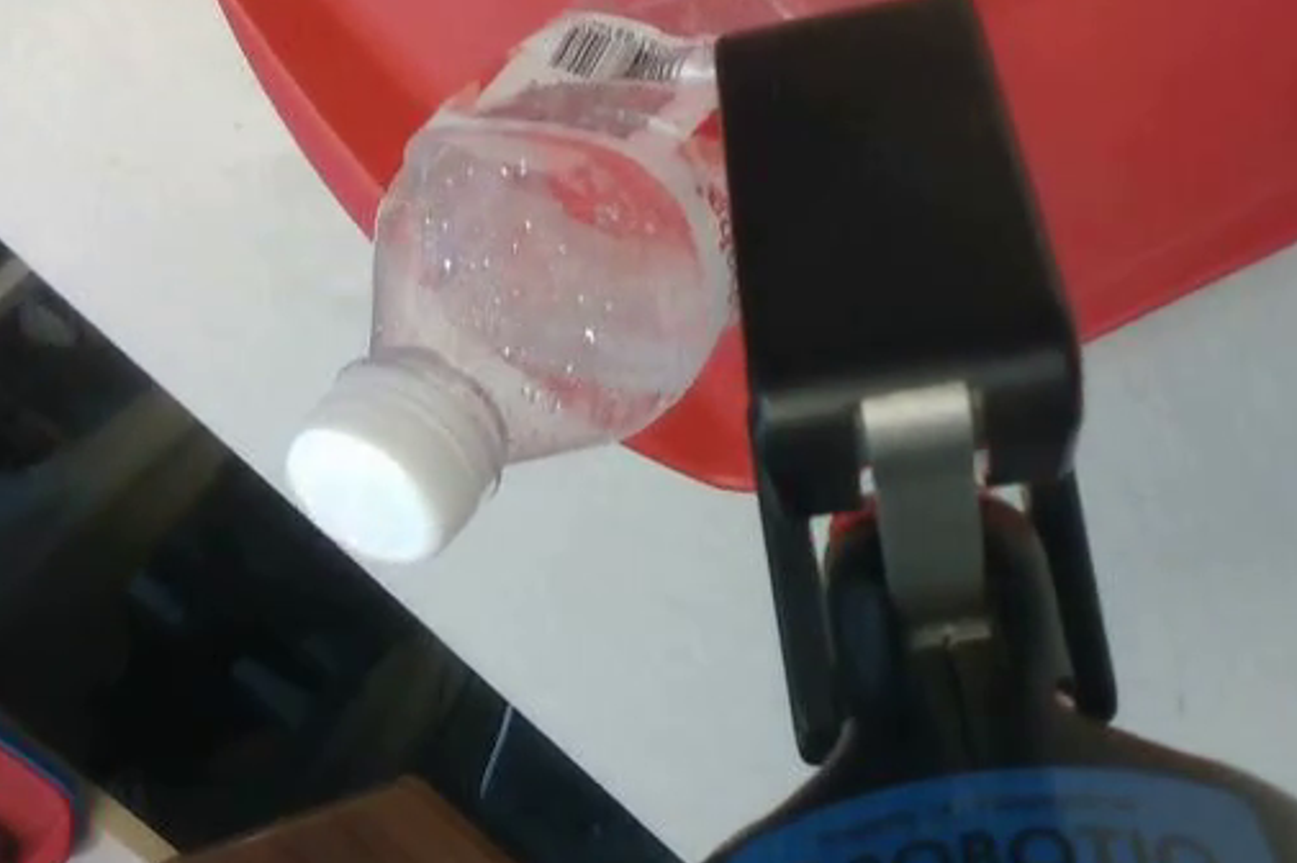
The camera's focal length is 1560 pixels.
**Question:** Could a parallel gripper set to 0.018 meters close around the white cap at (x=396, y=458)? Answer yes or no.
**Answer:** No

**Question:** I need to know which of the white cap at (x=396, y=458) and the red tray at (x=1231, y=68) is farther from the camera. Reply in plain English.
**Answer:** The red tray, I'd say.

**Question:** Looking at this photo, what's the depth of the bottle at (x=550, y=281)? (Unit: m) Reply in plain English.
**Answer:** The bottle at (x=550, y=281) sits about 0.273 meters away.

